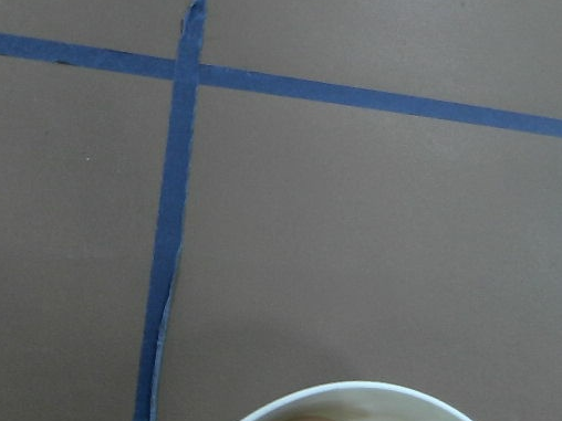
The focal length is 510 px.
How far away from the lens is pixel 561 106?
252mm

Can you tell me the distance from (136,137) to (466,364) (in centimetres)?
15.8

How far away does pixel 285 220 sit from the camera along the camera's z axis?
0.20 metres

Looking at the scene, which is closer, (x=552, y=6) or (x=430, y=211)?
(x=430, y=211)

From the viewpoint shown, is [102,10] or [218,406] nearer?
[218,406]

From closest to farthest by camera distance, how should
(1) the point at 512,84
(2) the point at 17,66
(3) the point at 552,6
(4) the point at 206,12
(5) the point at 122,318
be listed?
(5) the point at 122,318, (2) the point at 17,66, (4) the point at 206,12, (1) the point at 512,84, (3) the point at 552,6

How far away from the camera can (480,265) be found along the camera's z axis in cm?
21.6

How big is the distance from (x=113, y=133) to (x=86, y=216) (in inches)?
1.35

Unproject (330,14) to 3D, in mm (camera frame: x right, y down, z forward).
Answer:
(23, -92, 240)

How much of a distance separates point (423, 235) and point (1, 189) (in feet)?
0.53

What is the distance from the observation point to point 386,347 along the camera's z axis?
0.20m

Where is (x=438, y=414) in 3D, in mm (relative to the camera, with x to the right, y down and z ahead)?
(51, 66, 164)

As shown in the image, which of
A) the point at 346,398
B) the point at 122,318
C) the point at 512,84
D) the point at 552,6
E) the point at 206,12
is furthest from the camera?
the point at 552,6

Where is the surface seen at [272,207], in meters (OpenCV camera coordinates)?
(-0.003, -0.001, 0.206)

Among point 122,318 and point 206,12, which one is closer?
point 122,318

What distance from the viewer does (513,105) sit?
246 millimetres

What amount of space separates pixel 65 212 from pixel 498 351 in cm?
17.6

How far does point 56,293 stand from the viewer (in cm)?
18.1

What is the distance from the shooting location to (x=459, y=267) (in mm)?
213

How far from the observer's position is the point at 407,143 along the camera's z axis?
22.7 cm

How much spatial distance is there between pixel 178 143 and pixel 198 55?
4.2 centimetres

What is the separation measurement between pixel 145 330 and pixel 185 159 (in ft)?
0.22

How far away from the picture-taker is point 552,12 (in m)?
0.27
